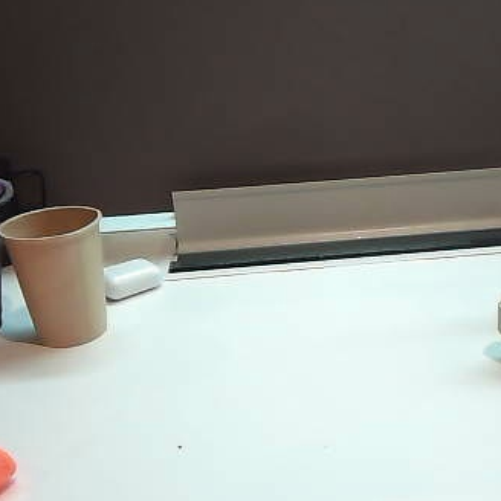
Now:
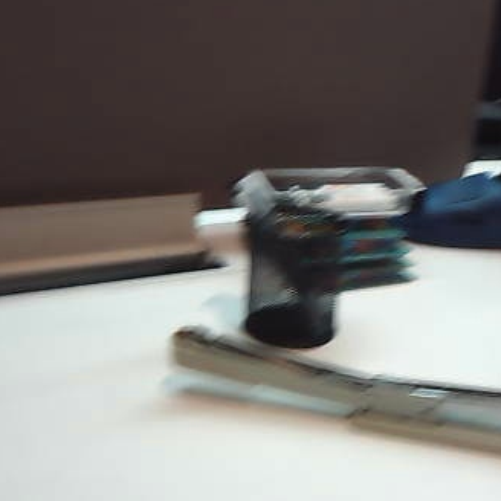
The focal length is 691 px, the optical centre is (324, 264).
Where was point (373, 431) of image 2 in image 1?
out of view
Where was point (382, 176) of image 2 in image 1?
out of view
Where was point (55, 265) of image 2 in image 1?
[377, 234]
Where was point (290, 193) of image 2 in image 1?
out of view
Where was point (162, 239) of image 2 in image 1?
[477, 212]
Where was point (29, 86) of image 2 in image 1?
[362, 64]
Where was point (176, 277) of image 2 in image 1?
[493, 250]
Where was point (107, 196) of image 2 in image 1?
[425, 169]
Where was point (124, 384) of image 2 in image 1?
[449, 349]
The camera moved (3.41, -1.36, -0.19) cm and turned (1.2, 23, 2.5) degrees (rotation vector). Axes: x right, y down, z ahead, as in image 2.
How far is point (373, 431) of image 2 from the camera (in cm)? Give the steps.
In image 1: out of view, so can't triangulate
Depth ≈ 46.5 cm
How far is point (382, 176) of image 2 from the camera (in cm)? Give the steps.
In image 1: out of view, so can't triangulate
Depth ≈ 79.8 cm
